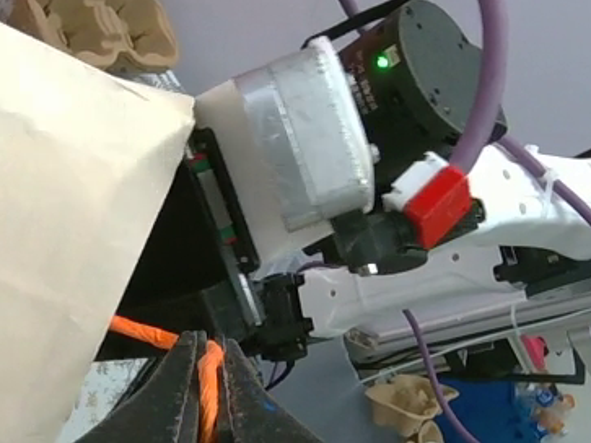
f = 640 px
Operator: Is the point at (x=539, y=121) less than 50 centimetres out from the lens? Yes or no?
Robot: No
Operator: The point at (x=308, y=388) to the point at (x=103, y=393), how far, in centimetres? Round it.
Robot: 36 centimetres
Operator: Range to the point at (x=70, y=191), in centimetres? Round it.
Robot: 17 centimetres
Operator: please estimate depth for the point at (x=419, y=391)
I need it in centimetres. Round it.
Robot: 102 centimetres
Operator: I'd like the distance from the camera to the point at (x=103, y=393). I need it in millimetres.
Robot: 567 millimetres
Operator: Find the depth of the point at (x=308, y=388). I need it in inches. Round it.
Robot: 34 inches
